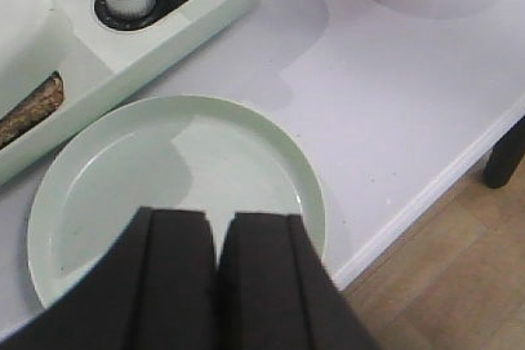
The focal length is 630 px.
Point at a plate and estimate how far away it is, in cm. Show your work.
Position in the image: (210, 155)
Opposite edges: (31, 214), (307, 162)
Span in pixels = √((307 − 31)² + (214 − 162)²) = 281 px
Physical span ≈ 17.8 cm
Distance = focal length × physical span / span in pixels = 630 × 17.8 / 281 = 39.9 cm
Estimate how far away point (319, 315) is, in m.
0.084
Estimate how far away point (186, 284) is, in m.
0.091
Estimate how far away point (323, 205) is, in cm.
39.2
